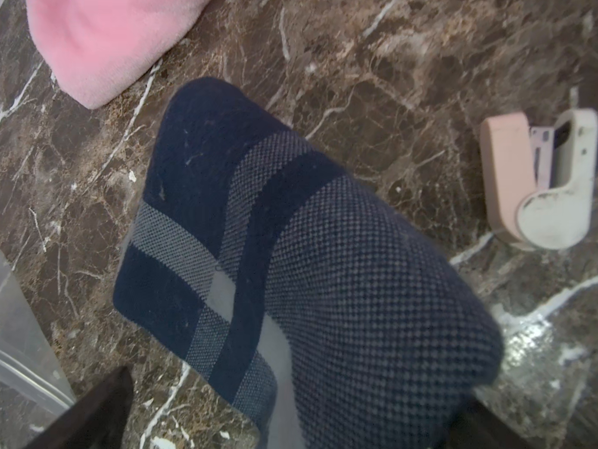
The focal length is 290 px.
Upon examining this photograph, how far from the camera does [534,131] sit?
0.504 feet

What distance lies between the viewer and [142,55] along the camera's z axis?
23.1 cm

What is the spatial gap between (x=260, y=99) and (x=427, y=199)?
13.8 centimetres

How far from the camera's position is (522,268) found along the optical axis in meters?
0.168

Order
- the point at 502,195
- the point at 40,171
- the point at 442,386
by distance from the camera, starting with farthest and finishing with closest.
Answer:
1. the point at 40,171
2. the point at 502,195
3. the point at 442,386

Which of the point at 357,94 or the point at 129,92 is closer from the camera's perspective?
the point at 357,94

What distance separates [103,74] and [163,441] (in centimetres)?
28.4

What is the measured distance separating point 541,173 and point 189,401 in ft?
0.848

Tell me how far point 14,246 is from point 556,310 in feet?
1.516

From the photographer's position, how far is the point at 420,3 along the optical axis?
0.195 meters

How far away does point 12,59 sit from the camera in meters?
0.324

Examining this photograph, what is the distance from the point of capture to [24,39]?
32.0cm

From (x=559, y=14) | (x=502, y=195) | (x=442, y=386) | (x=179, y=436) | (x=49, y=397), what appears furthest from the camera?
(x=49, y=397)

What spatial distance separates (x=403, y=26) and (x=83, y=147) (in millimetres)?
301

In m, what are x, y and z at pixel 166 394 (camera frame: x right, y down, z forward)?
(-0.105, 0.124, 0.222)

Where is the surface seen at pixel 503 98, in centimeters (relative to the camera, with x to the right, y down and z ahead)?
(11.8, -6.8, 17.7)

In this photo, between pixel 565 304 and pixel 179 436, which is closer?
pixel 565 304

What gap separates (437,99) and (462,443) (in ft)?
0.558

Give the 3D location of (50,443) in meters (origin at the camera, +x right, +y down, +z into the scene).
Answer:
(-0.055, 0.045, 0.060)

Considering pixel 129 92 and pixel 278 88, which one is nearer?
pixel 278 88

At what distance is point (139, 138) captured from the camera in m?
0.253

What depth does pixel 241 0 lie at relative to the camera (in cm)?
23.5

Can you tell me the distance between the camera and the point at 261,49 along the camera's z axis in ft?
0.739
